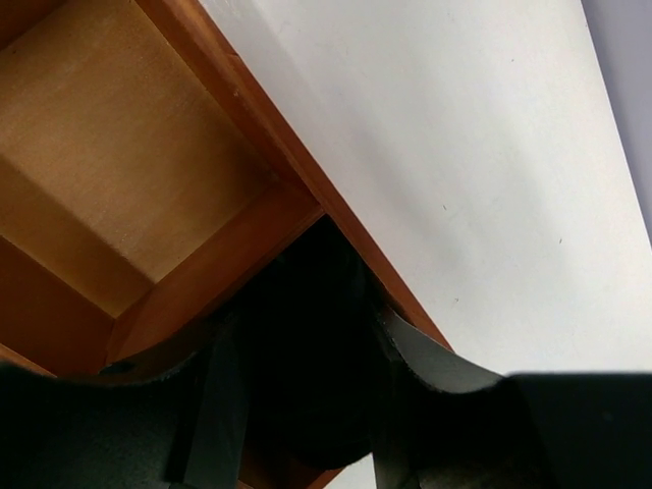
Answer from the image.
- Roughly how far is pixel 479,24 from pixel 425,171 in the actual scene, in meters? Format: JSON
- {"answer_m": 0.062}
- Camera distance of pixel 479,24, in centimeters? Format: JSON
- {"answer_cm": 16.1}
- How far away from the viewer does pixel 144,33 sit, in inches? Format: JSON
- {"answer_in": 4.7}
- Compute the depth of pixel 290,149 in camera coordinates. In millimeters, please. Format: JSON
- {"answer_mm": 113}
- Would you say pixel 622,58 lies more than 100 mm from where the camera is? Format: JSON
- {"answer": true}
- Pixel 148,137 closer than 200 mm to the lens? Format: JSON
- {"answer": true}
